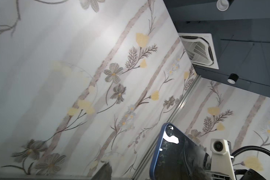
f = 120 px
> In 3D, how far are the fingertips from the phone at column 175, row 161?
I'd put it at 8.7cm.
